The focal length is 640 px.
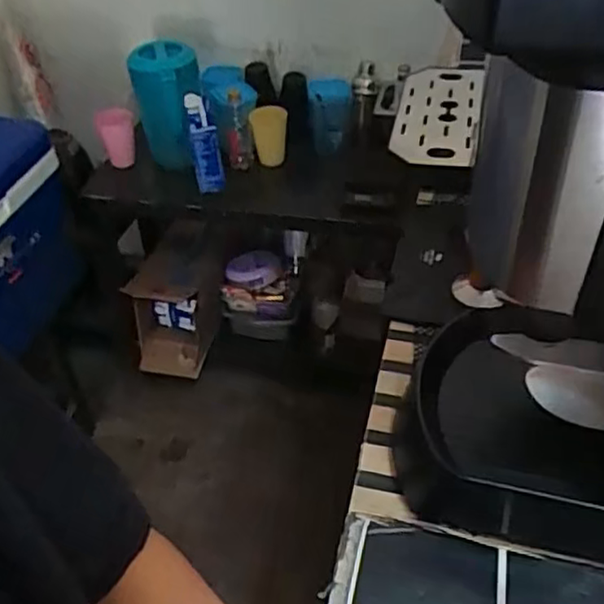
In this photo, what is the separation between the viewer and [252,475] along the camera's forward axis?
164.2 centimetres

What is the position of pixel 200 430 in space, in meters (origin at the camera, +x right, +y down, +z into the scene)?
(-0.263, 0.333, 1.673)

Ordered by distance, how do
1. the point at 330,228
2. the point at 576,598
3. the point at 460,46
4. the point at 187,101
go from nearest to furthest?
the point at 576,598 < the point at 460,46 < the point at 187,101 < the point at 330,228

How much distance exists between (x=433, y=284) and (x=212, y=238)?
41.62 inches

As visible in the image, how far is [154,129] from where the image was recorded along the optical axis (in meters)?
1.353

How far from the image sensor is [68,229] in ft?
4.876

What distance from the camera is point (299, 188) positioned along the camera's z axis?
4.614 ft

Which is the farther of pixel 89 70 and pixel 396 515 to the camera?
pixel 89 70

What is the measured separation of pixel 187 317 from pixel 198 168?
17.63 inches

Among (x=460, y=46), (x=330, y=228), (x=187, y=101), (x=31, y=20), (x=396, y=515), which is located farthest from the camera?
(x=31, y=20)

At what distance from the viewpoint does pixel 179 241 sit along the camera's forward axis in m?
1.637

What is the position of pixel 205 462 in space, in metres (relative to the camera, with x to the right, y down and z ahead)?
(-0.248, 0.413, 1.652)

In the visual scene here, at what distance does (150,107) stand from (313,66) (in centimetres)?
43.7

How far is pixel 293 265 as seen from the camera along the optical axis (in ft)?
5.244

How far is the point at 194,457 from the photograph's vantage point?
1.656 m

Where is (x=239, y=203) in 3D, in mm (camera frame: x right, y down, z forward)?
(-130, -205, 1346)

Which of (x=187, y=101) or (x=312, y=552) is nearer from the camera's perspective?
(x=187, y=101)

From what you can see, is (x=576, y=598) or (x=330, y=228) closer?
(x=576, y=598)

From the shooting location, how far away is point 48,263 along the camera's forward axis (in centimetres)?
154.1

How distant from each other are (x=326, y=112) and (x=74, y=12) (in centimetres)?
65.2

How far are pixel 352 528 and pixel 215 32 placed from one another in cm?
113.9

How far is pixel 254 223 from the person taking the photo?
1390 mm

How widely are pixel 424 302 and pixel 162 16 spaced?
1.060 meters
